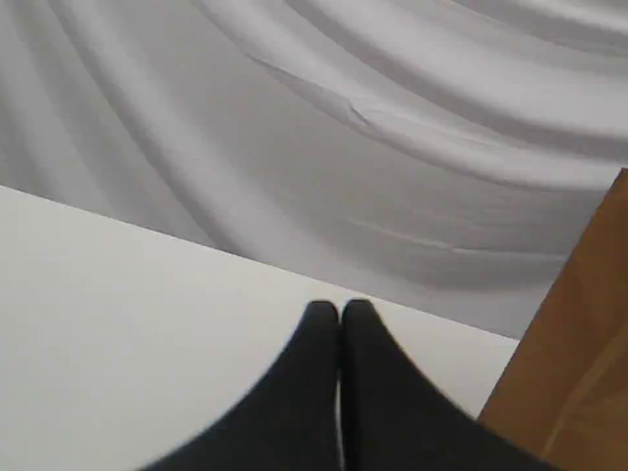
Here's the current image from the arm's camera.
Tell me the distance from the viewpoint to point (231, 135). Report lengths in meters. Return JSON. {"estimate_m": 1.122}
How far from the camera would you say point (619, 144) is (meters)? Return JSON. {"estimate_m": 1.182}
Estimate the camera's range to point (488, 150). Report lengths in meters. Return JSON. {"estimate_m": 1.185}
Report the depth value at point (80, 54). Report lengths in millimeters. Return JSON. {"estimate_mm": 1023}
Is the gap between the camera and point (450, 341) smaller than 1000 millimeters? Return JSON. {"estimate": true}
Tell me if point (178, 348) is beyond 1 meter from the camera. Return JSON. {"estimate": false}
